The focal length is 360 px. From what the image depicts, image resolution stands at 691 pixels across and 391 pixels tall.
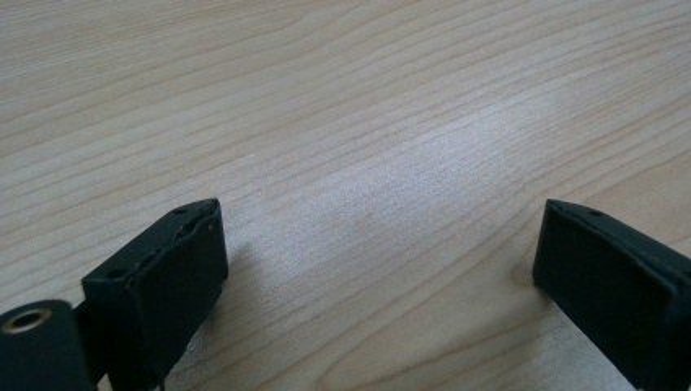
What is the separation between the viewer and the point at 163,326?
2.55 inches

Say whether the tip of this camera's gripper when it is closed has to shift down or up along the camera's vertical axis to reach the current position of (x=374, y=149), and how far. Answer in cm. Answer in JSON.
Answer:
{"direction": "up", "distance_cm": 2.3}

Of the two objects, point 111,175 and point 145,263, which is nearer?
point 145,263

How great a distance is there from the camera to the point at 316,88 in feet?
0.433

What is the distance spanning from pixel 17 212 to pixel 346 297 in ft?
0.346

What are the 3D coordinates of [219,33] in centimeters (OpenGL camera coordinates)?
(-5.2, 6.7, -14.6)

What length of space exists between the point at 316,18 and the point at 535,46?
0.297 ft

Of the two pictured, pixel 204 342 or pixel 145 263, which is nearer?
pixel 145 263

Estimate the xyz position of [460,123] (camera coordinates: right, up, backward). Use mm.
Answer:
(40, 26, -125)

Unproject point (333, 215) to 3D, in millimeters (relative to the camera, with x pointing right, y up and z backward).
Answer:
(-4, -6, -109)

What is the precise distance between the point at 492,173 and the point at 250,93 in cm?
9.0

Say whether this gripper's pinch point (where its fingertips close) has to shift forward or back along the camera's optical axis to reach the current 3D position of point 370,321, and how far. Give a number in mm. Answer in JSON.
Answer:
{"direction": "back", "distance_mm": 18}

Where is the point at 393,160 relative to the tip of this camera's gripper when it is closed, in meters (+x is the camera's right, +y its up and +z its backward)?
(0.006, 0.019, -0.004)

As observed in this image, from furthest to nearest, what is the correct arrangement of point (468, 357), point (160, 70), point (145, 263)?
point (160, 70)
point (468, 357)
point (145, 263)

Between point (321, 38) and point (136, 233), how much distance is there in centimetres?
10.1

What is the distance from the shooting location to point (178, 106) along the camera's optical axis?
128mm

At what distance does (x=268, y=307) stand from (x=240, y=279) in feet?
0.038

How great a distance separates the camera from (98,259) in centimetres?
10.2

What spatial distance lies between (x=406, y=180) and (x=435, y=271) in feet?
0.100

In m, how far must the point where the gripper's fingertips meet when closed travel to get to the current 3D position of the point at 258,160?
0.043

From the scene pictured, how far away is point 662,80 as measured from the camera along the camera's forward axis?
0.439 feet

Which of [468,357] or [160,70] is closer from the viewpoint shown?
[468,357]

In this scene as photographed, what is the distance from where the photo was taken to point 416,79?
5.28 inches

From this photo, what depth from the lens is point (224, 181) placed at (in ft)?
0.374

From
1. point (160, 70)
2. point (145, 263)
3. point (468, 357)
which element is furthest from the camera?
point (160, 70)

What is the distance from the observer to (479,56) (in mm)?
140

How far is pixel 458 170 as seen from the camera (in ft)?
0.381
